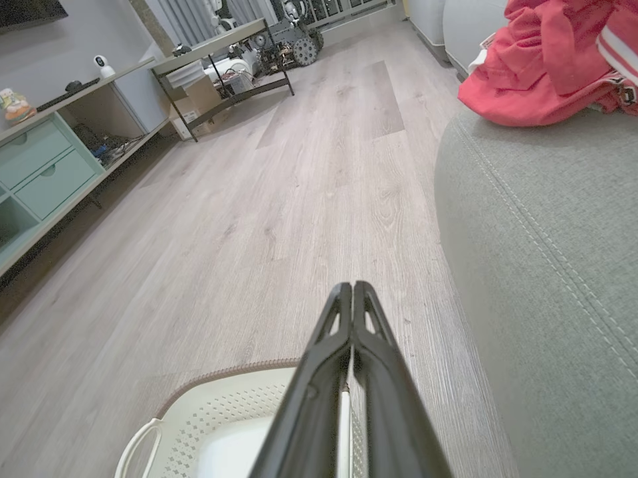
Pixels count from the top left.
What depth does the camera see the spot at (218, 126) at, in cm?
roughly 240.2 cm
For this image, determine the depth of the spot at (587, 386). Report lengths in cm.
roughly 17.8 cm
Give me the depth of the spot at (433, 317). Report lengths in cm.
roughly 61.3 cm
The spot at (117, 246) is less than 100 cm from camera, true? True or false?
false
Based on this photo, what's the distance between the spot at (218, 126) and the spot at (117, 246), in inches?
roughly 49.5 in
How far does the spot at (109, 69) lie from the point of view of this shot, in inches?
roughly 91.2 in
